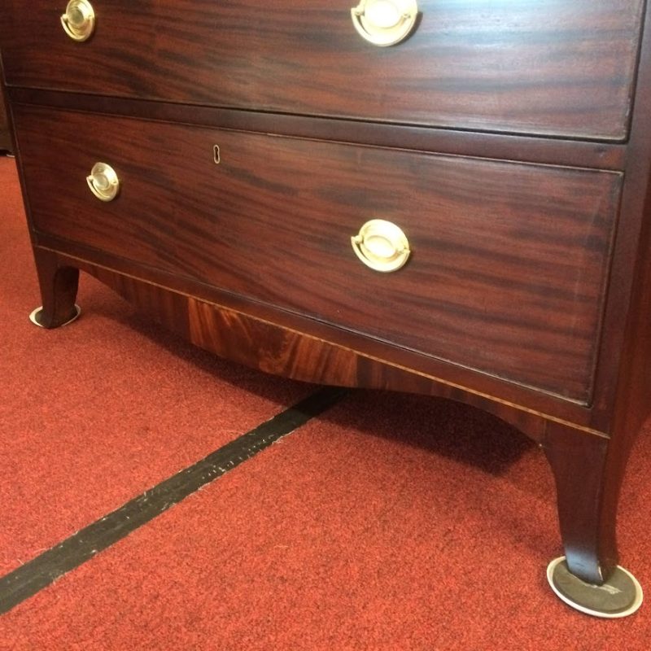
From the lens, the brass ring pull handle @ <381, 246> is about 1.4 meters away.
